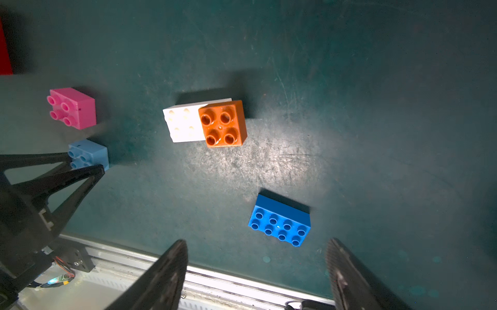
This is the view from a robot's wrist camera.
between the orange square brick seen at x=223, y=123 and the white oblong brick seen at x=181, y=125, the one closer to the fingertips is the orange square brick.
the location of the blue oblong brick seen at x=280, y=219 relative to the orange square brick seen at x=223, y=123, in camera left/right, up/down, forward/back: 5.4 cm to the right, 9.1 cm down and 5.5 cm forward
